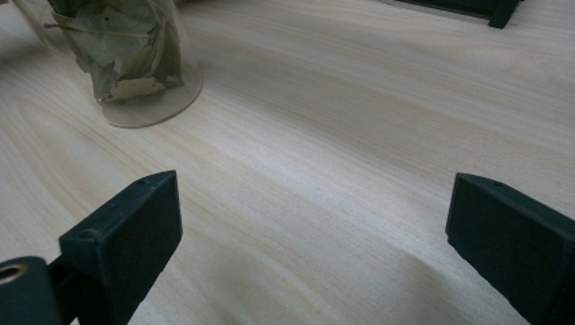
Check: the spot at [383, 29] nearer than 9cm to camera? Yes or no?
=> no
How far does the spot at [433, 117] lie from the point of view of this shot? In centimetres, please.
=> 15.1cm
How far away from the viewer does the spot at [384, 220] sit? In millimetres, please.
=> 118mm
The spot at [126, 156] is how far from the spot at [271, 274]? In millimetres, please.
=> 99mm
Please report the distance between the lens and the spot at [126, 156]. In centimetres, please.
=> 15.2cm
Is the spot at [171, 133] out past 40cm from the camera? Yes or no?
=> no
